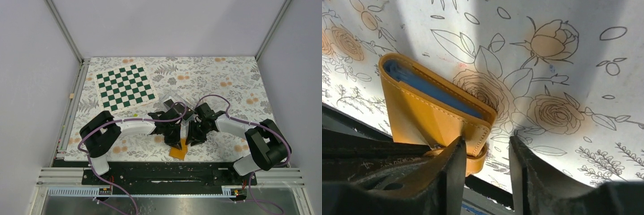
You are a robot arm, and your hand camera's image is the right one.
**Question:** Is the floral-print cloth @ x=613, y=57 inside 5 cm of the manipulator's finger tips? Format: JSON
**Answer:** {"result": false}

